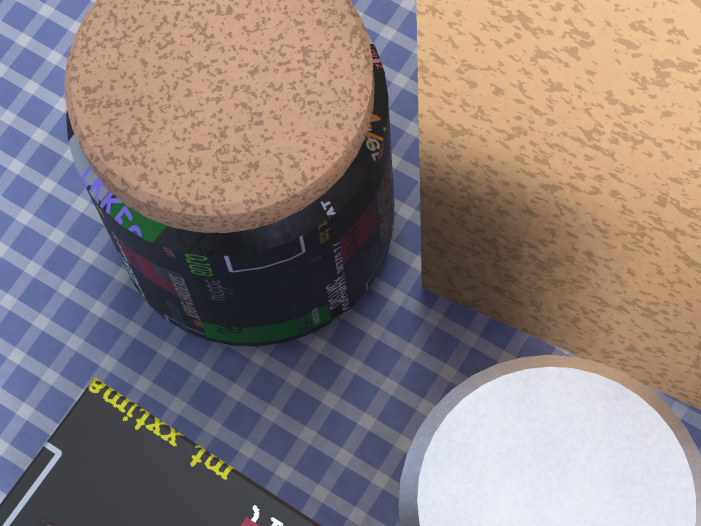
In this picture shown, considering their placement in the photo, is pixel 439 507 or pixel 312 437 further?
pixel 312 437

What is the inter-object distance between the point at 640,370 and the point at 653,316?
4.4 cm

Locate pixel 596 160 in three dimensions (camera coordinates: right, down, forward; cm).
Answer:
(5.4, -2.3, 35.4)

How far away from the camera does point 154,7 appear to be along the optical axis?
16.12 inches

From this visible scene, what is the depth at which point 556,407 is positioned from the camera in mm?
341

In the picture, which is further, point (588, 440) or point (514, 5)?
point (588, 440)

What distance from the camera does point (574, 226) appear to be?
0.39 meters

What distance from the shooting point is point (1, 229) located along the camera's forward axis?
1.630 feet

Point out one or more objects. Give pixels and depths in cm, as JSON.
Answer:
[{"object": "jar", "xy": [236, 158], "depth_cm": 39.3}]

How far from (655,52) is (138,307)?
0.23 metres

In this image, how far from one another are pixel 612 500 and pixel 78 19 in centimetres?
27.0

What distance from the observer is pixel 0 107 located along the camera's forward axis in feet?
1.68

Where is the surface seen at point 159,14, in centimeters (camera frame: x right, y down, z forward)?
(-4.9, -6.3, 40.9)

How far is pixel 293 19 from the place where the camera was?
0.41 metres

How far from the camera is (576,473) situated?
33.6 centimetres

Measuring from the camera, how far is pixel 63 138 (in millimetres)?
507

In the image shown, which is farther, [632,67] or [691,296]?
[691,296]
